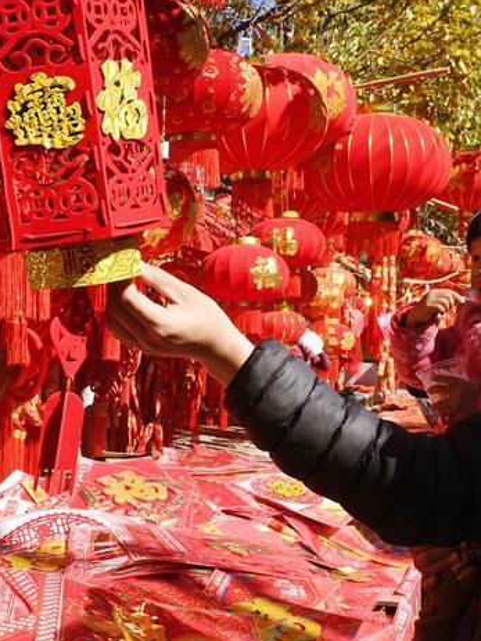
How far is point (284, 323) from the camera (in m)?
5.582
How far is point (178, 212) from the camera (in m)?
1.830
